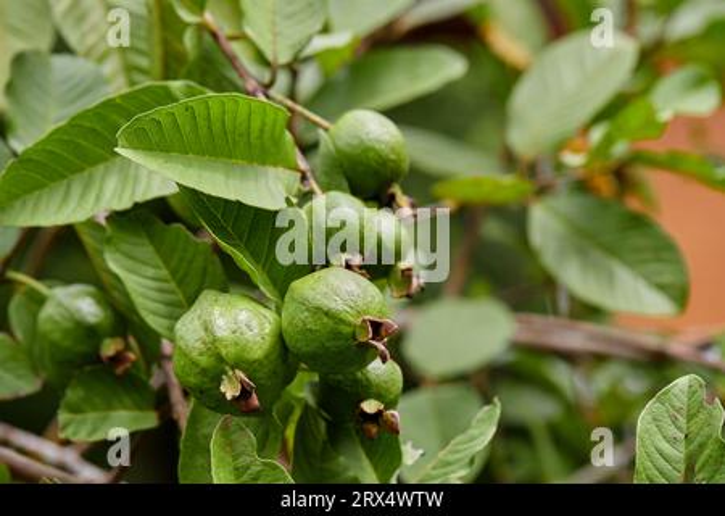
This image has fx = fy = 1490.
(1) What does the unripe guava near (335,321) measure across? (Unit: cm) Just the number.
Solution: 4.5
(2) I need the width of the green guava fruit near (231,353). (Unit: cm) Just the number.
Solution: 4.7
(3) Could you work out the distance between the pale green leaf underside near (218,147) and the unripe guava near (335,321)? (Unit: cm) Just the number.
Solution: 10.1
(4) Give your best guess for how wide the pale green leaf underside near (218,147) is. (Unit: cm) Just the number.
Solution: 4.3
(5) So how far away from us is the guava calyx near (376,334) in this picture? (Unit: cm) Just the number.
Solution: 61.0
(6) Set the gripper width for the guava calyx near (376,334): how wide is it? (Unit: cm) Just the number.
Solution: 1.6
